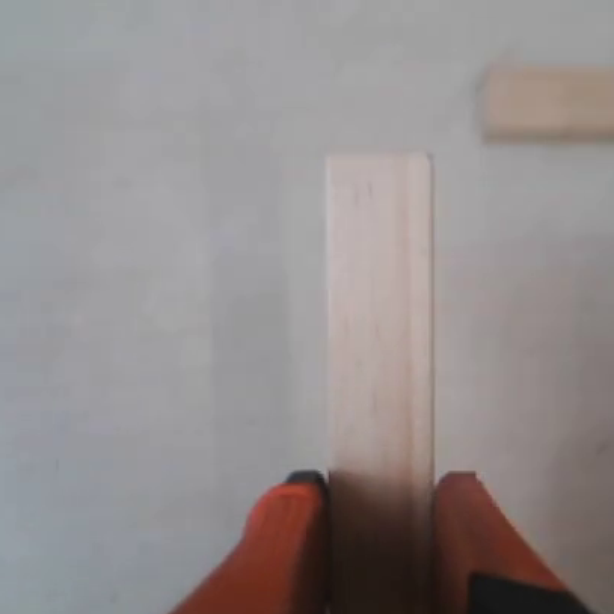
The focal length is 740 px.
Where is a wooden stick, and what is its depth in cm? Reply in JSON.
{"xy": [380, 195], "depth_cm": 10.8}
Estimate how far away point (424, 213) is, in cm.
10.8
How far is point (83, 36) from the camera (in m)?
0.20
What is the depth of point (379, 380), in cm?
10.8
